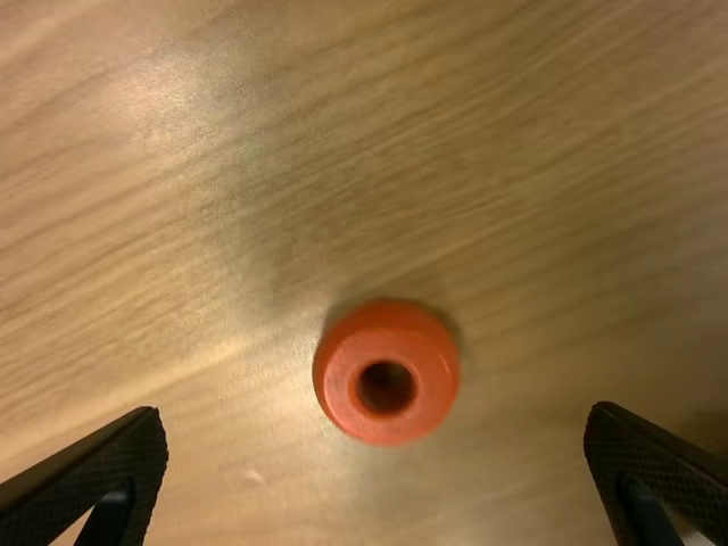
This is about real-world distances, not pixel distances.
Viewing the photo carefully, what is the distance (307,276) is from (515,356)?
7.1 centimetres

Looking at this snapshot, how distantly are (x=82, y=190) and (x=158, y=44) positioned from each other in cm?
4.9

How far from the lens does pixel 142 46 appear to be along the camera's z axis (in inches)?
4.83

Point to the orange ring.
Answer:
[412, 418]

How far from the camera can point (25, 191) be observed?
133 mm

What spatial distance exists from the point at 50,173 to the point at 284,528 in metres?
0.142

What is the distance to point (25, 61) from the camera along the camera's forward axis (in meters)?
0.124

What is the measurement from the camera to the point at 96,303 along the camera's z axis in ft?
0.464

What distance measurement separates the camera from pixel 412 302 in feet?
0.456

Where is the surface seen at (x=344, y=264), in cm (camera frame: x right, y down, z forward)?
(-0.7, -0.2, 13.7)

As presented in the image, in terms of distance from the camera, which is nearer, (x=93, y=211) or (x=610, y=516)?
(x=610, y=516)

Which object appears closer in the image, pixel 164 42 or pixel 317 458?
pixel 164 42

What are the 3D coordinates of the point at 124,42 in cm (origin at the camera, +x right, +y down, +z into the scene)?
(-6.8, -6.4, 12.2)

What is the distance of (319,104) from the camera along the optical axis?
12.5cm

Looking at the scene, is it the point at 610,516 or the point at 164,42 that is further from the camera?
the point at 164,42

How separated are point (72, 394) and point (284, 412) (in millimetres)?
73

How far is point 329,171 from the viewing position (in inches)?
5.11

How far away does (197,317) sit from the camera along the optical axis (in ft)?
0.465
